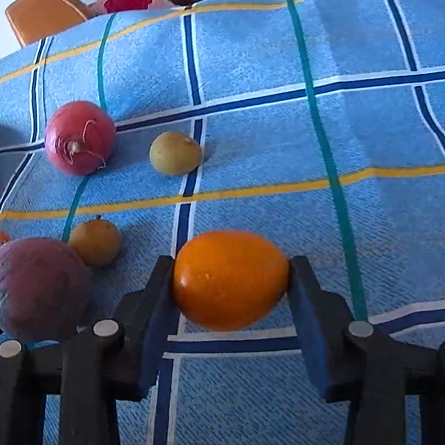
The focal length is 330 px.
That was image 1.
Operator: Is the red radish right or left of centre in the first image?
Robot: Left.
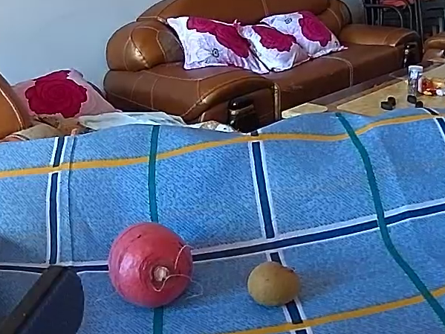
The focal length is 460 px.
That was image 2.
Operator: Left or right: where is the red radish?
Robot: Left.
